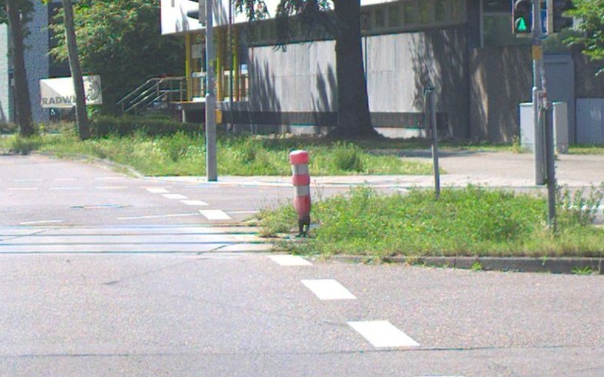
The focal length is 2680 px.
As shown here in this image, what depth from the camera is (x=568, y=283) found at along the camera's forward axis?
18887mm

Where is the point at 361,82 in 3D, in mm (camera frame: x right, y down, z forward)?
(1535, -2714, 68953)

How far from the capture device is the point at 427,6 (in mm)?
73931

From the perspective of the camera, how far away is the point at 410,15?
247 ft

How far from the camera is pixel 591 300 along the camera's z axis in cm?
1758

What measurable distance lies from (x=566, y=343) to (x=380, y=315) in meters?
1.96

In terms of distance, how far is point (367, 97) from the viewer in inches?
2713

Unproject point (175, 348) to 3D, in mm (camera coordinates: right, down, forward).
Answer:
(-708, 889, 15012)

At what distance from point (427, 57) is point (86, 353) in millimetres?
59770

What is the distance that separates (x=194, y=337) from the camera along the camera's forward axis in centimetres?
1580

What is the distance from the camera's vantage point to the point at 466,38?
230ft

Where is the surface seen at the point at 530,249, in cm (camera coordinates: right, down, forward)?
(171, 45, 2013)

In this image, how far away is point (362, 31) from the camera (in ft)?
224

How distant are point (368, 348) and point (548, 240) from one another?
19.1ft

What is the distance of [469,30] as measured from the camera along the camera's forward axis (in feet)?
230

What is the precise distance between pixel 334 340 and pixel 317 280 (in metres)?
4.07
